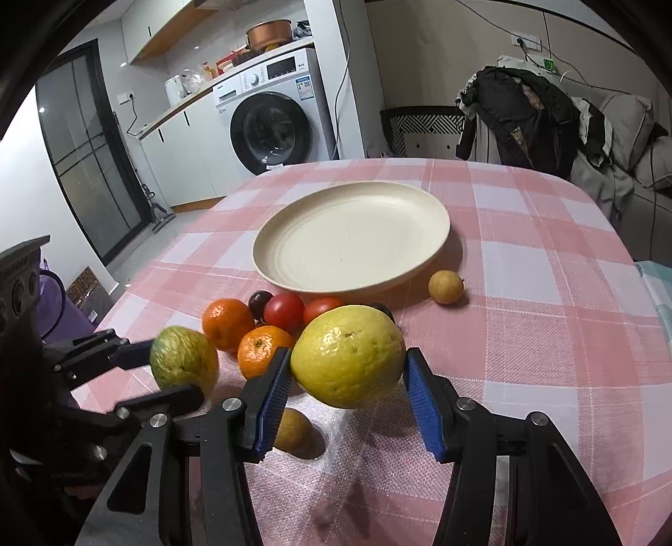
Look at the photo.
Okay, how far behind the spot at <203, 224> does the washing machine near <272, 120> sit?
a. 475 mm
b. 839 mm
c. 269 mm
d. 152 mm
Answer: b
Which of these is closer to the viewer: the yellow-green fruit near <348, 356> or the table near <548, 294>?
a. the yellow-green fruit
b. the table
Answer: a
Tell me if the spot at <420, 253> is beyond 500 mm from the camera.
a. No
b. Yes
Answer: a
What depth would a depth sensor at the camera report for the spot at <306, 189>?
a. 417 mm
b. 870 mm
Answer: a
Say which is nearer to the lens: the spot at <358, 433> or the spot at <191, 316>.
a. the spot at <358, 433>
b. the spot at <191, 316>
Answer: a
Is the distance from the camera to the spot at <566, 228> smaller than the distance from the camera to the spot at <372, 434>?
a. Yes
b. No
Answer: b
